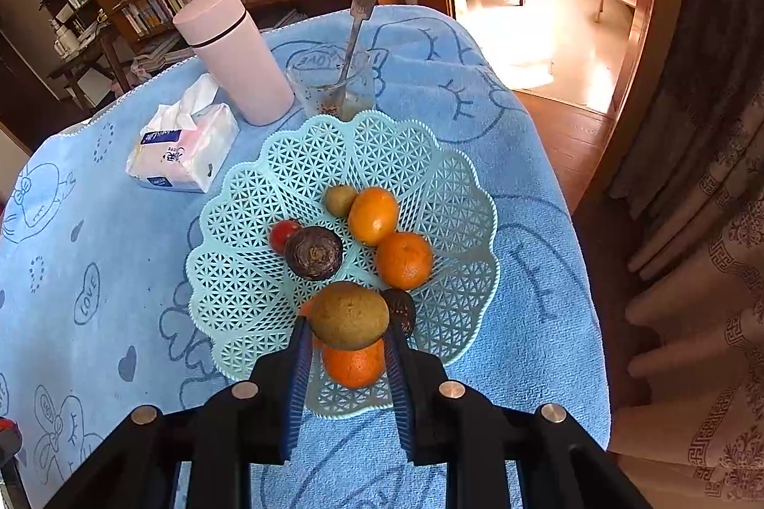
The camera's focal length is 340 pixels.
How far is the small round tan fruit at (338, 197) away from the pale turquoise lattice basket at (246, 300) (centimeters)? 10.6 cm
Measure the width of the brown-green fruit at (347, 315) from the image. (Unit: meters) Looks like 0.027 m.
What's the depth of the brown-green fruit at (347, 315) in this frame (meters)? I'd say 0.108 m.
